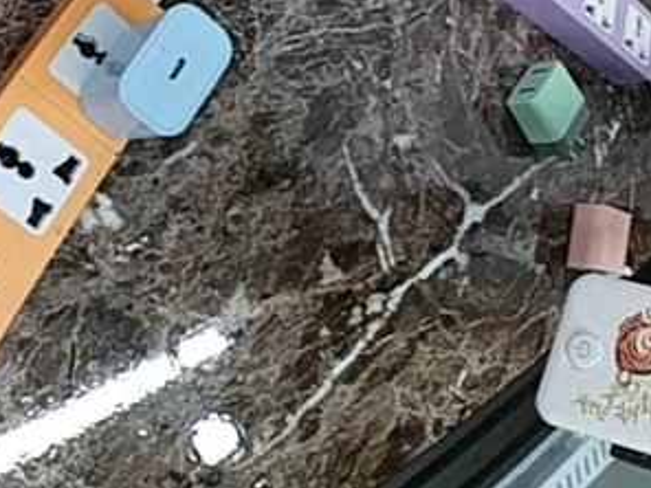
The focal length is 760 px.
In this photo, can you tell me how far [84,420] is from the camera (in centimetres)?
29.9

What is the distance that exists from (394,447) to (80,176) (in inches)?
9.16

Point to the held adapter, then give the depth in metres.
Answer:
(627, 368), 0.245 metres

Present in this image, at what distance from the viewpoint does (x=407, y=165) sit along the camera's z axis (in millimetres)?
393

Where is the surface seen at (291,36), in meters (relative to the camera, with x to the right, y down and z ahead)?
(-0.016, -0.097, 0.344)

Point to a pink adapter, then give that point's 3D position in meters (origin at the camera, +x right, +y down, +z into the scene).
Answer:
(599,236), at (0.175, -0.003, 0.462)

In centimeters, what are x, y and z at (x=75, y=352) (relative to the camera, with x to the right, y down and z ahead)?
(-10.1, 4.5, 29.5)

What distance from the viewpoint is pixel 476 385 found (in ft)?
1.44

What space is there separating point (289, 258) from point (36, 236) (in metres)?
0.13

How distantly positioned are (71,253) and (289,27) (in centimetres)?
14.5

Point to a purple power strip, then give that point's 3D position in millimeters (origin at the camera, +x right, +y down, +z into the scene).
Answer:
[577, 1], at (154, -146, 426)

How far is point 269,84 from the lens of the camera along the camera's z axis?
0.34 m

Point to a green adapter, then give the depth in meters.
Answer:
[544, 108], 0.419 meters

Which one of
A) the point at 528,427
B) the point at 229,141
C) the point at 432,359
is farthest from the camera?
the point at 528,427

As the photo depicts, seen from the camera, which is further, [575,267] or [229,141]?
[575,267]

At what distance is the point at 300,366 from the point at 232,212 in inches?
3.28

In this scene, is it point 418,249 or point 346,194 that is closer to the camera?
point 346,194

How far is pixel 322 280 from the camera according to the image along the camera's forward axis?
0.36 meters

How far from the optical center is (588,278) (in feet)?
0.86

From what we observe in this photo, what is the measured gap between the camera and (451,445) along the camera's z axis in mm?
430

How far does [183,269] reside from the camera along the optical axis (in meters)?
0.32
